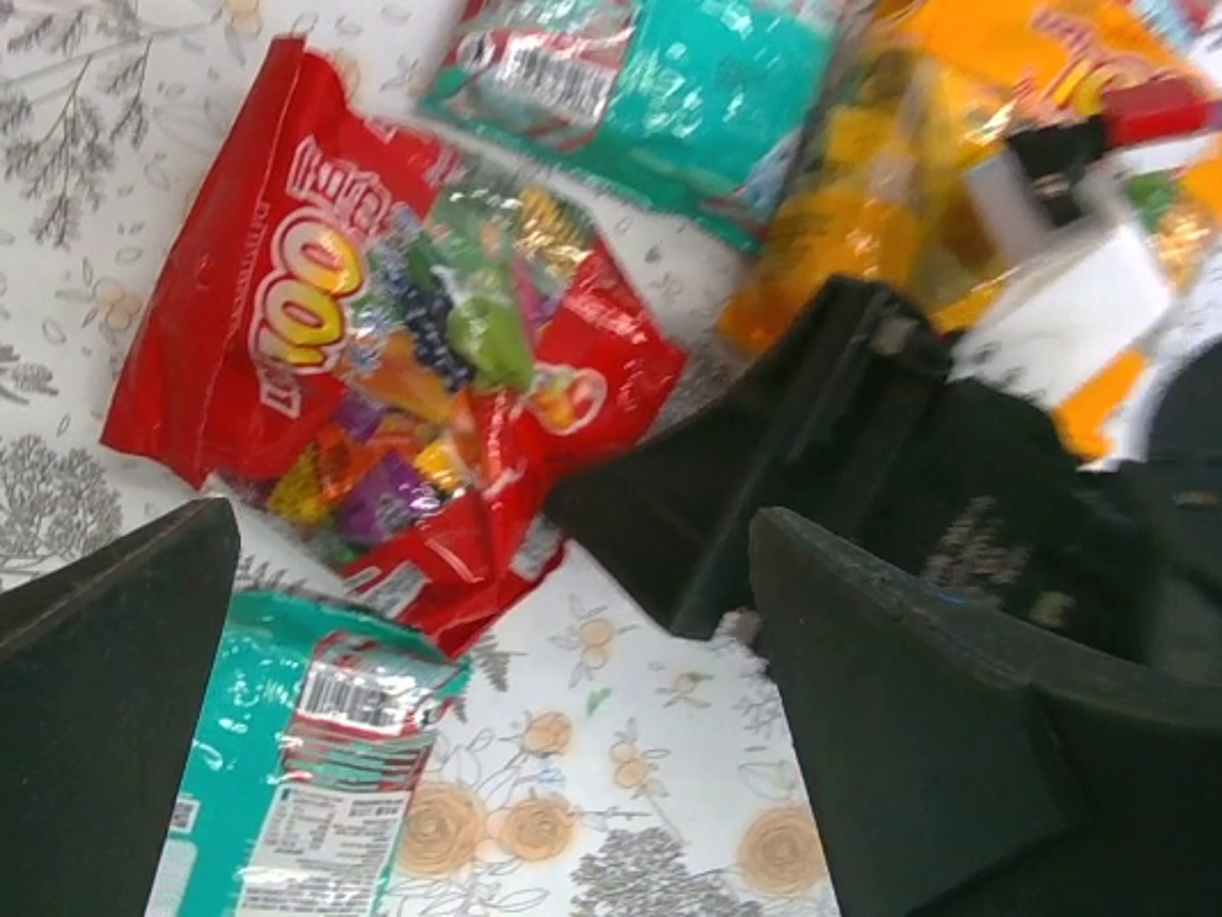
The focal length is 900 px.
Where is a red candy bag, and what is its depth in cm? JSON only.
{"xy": [390, 338], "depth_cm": 25.8}
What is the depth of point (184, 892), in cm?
30.9
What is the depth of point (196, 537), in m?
0.132
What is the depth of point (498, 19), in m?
0.286
